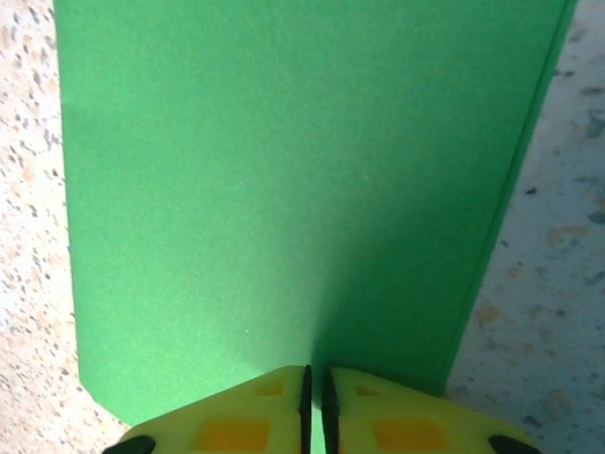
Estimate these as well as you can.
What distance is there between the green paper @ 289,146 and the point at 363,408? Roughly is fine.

Roughly 5 cm.

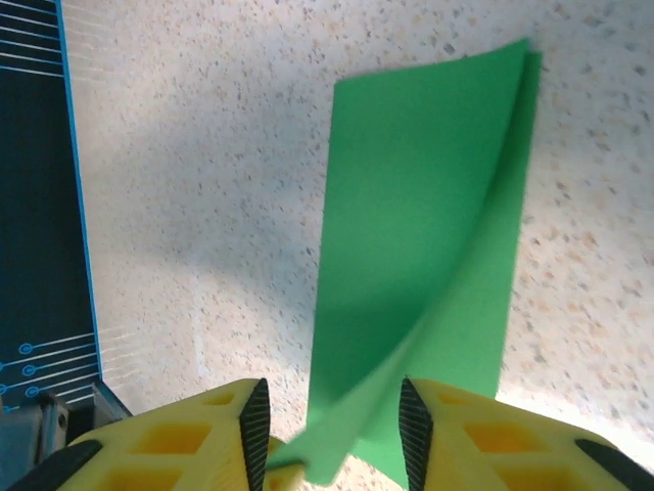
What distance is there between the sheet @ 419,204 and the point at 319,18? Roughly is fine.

Roughly 11 cm.

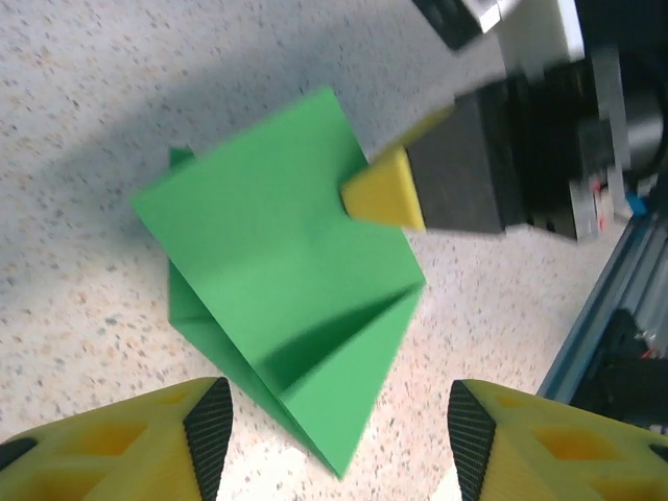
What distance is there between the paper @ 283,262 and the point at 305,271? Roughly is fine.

Roughly 1 cm.

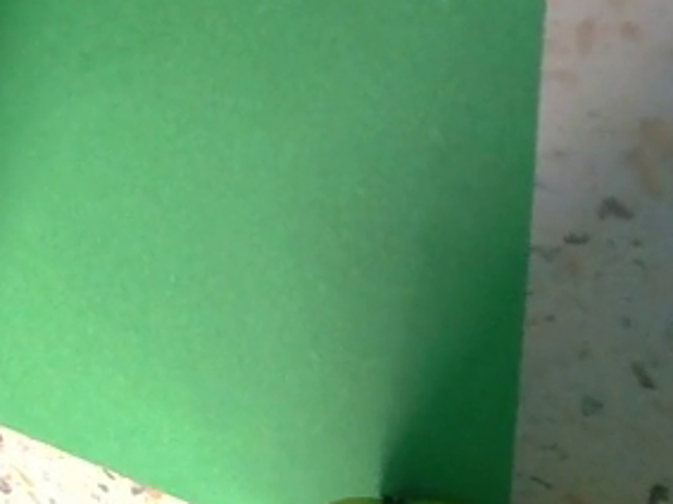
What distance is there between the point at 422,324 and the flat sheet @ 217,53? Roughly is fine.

Roughly 3 cm.

